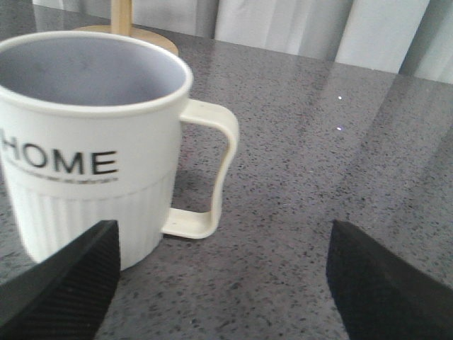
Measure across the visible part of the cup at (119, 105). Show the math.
Real size ≈ 9.7 cm
Edges: (119, 35), (119, 226)
Size in pixels = 226 − 35 = 191 px
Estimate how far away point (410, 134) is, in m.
0.368
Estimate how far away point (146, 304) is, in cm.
16.9
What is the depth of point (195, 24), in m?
0.517
